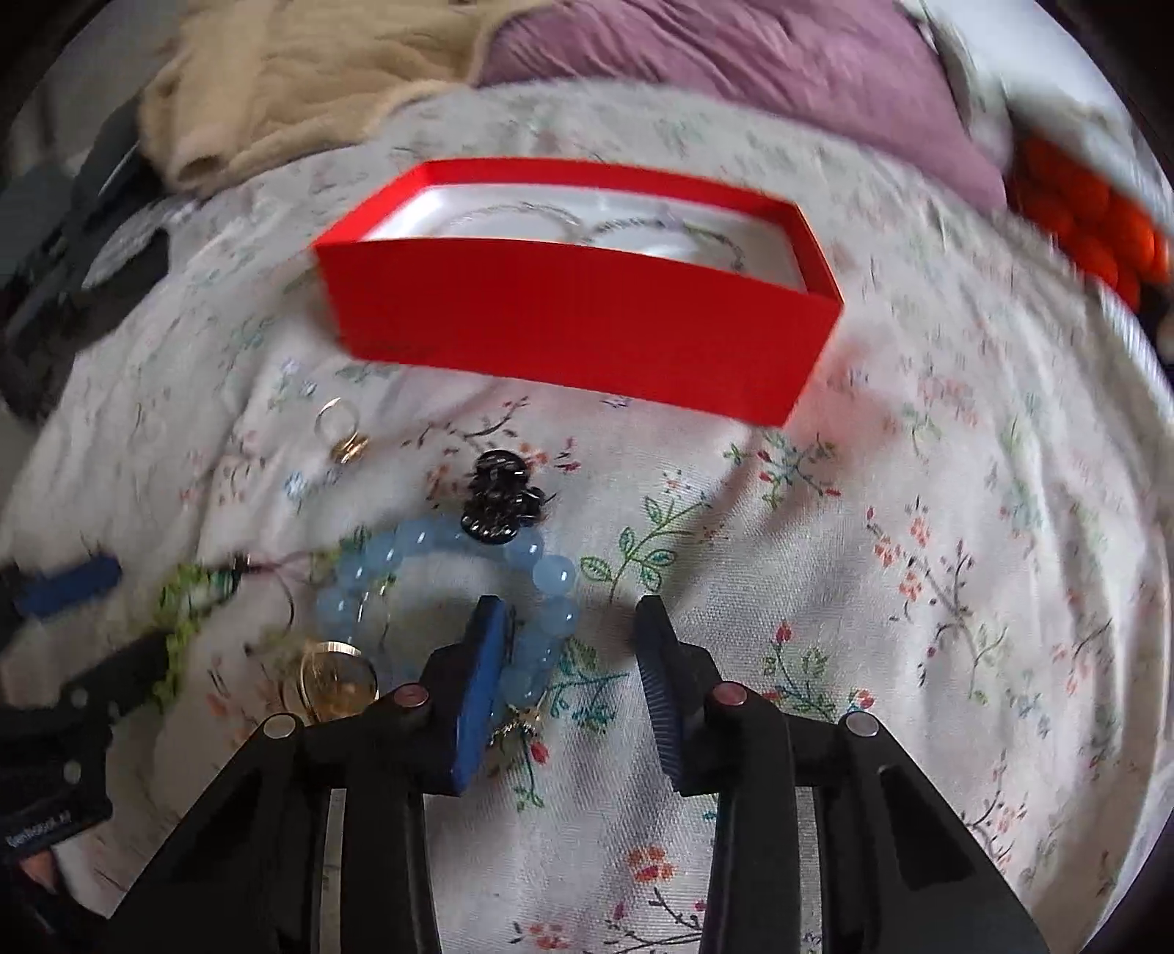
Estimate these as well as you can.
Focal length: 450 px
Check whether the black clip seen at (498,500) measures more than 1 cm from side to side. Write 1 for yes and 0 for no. 1
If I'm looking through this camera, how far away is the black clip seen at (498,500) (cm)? approximately 12.9 cm
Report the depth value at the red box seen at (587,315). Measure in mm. approximately 133 mm
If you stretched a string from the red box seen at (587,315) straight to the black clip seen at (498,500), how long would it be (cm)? approximately 6.3 cm
